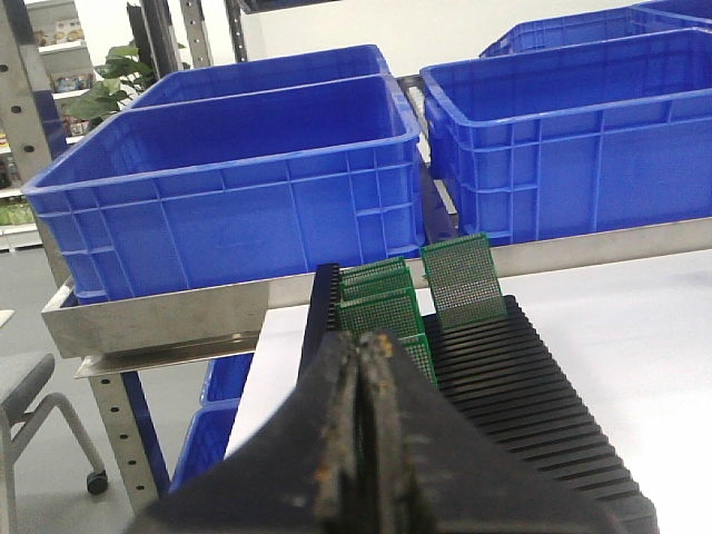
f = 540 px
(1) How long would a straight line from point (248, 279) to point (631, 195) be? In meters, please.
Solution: 0.439 m
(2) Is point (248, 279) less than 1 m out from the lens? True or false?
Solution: true
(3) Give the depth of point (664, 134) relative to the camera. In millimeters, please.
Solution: 573 mm
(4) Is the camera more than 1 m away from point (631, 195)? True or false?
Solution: false
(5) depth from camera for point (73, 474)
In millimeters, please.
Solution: 1553 mm
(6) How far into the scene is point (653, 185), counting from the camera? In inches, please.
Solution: 23.7 in
